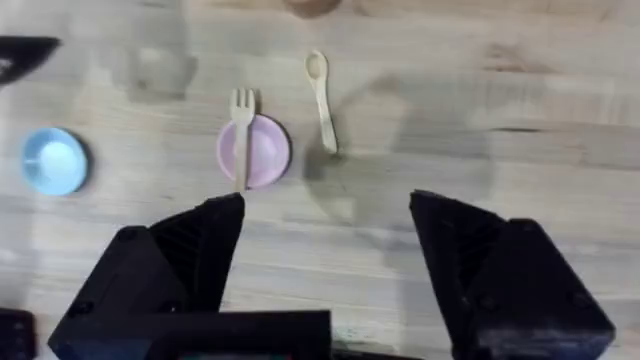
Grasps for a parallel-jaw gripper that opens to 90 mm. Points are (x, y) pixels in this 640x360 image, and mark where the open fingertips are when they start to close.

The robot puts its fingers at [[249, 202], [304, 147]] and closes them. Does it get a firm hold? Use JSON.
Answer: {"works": false, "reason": "slips"}

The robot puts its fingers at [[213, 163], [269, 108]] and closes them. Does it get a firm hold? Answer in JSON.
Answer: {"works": true}

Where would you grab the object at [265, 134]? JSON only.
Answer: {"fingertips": [[218, 166], [281, 118]]}

